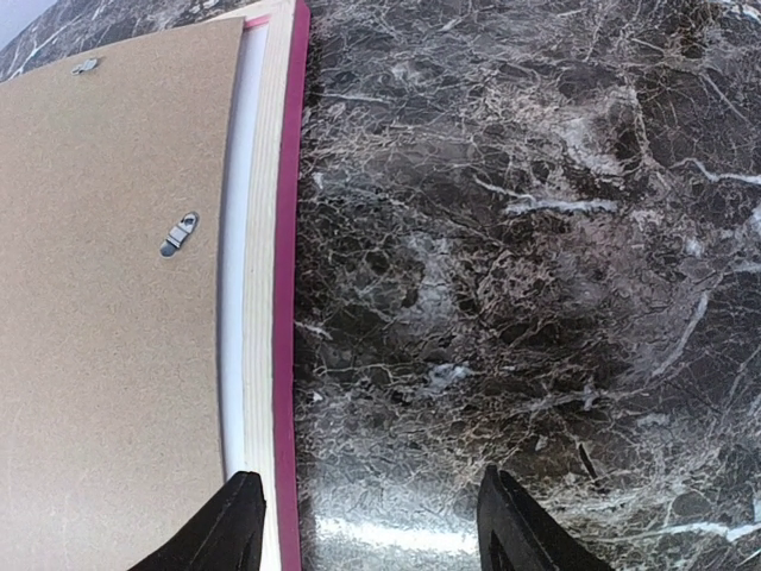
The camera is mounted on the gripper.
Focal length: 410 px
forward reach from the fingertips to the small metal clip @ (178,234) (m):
0.096
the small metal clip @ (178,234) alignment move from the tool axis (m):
left by 0.085 / up by 0.036
